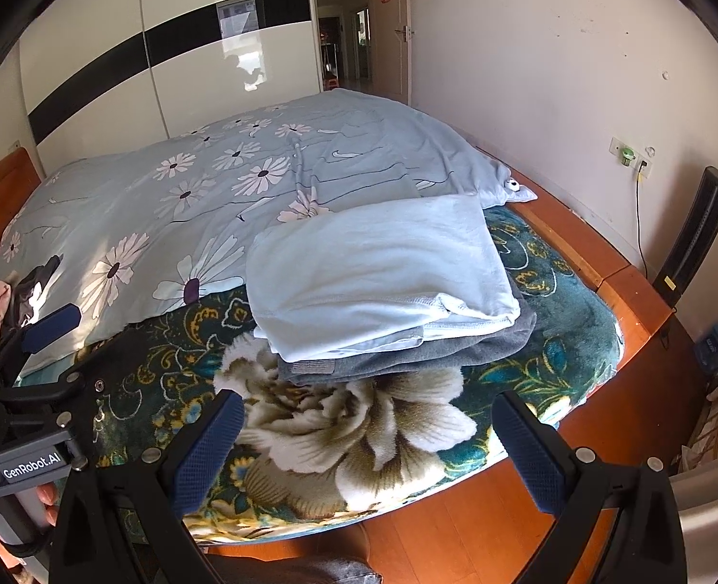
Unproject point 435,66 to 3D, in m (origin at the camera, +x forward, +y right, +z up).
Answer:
(1.923, 0.639, 1.963)

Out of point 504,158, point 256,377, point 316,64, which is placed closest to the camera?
point 256,377

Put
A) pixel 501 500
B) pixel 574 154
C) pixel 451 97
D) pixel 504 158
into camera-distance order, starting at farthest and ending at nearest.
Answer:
1. pixel 451 97
2. pixel 504 158
3. pixel 574 154
4. pixel 501 500

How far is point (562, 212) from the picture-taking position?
1.451 feet

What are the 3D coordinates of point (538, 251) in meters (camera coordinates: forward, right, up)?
(0.381, 0.269, 0.064)

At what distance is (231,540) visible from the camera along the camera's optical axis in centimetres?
20.3

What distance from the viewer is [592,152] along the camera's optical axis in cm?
102.4

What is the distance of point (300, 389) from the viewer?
282mm

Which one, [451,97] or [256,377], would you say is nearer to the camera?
[256,377]

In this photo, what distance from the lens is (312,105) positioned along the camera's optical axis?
43.06 inches

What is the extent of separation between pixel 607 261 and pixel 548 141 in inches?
56.33

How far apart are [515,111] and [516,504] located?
2.007 metres

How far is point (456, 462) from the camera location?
0.229m

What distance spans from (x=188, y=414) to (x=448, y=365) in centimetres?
28.3

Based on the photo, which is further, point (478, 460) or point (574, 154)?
point (574, 154)

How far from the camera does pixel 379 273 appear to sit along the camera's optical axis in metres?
0.272

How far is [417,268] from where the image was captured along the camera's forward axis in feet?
0.885

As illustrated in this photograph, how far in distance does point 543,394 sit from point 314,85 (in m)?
2.018

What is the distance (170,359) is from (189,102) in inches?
71.81

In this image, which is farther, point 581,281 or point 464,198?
point 581,281

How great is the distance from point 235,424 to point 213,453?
0.019 metres

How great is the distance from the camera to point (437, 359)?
0.272 meters

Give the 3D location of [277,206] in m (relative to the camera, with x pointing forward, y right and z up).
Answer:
(0.490, -0.144, 0.152)
